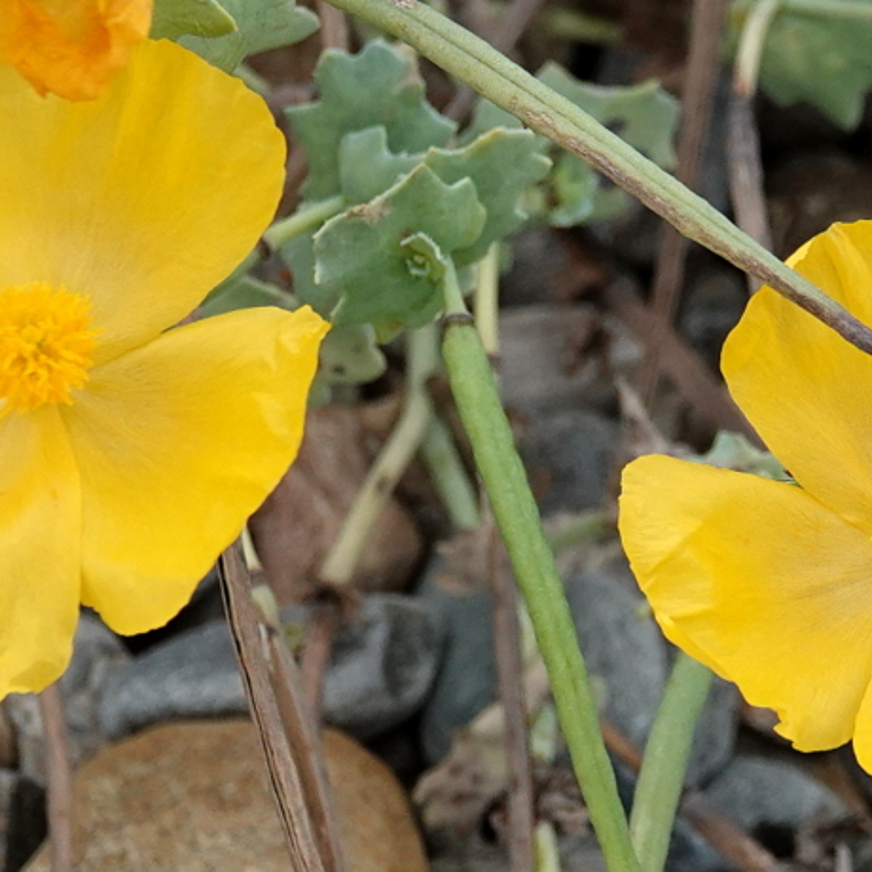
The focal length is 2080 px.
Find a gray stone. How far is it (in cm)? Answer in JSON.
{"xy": [351, 681], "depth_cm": 28.0}
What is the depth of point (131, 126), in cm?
20.9
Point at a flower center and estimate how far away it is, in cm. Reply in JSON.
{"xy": [33, 345], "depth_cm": 21.1}
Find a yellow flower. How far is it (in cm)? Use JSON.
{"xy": [27, 380], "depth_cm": 21.2}
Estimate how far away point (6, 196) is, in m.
0.212
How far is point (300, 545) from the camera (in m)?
0.297
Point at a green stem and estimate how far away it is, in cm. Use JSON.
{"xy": [387, 461], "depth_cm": 28.4}
